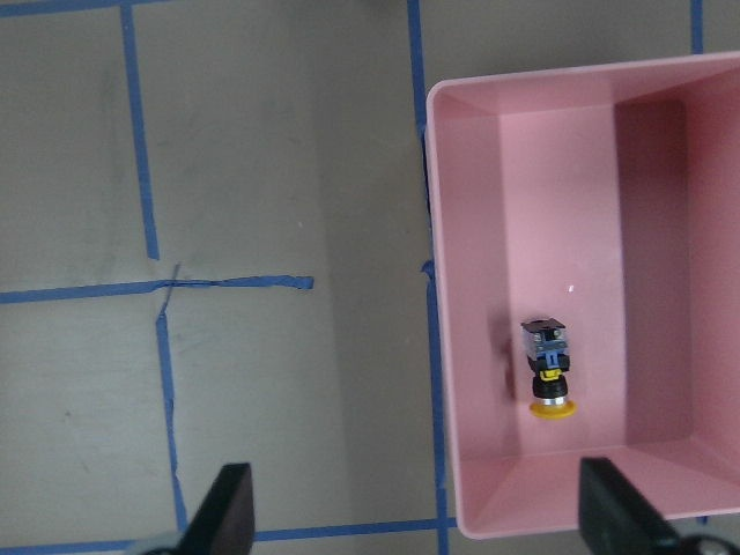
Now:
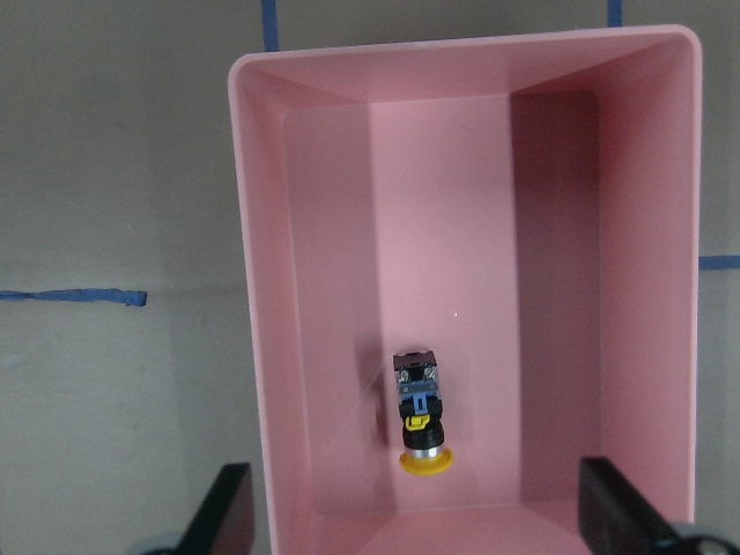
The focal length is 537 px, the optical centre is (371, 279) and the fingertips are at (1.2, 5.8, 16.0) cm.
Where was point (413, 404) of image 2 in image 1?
[546, 360]
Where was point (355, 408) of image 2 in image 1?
[488, 369]
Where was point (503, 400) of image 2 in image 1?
[611, 359]
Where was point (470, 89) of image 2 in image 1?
[581, 102]
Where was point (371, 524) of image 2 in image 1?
[503, 467]
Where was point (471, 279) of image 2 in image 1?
[583, 259]
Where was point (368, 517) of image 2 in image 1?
[500, 461]
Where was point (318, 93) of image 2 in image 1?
[469, 108]
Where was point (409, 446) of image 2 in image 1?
[540, 396]
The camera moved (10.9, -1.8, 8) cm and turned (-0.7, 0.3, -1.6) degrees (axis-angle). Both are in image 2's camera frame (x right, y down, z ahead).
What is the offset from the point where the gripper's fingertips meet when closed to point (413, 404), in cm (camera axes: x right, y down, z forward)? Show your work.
Same point in image 1: (546, 360)
Lens distortion: small
Without the rotation = (546, 360) rotated by (0.7, -0.3, 1.6) degrees = (540, 358)
Parallax in x = 540 - 413 = 127 px
Pixels from centre = 540 - 371 = 169 px
Depth = (focal length · move right - pixels from centre · move ahead) / parallax = (537 · 10.9 - 169 · 8) / 127 = (5853.3 - 1352) / 127 = 4501.3 / 127 = 35.4 cm
Right of the camera = (x - centre x) · depth / focal length = (413 - 371) · 35.4 / 537 = 2.8 cm
Down from the camera = (y - centre y) · depth / focal length = (404 - 279) · 35.4 / 537 = 8.2 cm
Offset = (right, down, depth) - fingertips = (2.8, 8.2, 35.4) - (1.2, 5.8, 16.0) = (1.6, 2.4, 19.4) cm
If I closed now, would that point be between the fingertips? no
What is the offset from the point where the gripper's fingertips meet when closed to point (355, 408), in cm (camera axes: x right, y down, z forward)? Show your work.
Same point in image 1: (488, 369)
Lens distortion: small
Without the rotation = (488, 369) rotated by (0.7, -0.3, 1.6) degrees = (482, 365)
Parallax in x = 482 - 355 = 127 px
Pixels from centre = 482 - 371 = 111 px
Depth = (focal length · move right - pixels from centre · move ahead) / parallax = (537 · 10.9 - 111 · 8) / 127 = (5853.3 - 888) / 127 = 4965.3 / 127 = 39.1 cm
Right of the camera = (x - centre x) · depth / focal length = (355 - 371) · 39.1 / 537 = -1.2 cm
Down from the camera = (y - centre y) · depth / focal length = (408 - 279) · 39.1 / 537 = 9.4 cm
Offset = (right, down, depth) - fingertips = (-1.2, 9.4, 39.1) - (1.2, 5.8, 16.0) = (-2.4, 3.6, 23.1) cm
If I closed now, would that point be between the fingertips? no
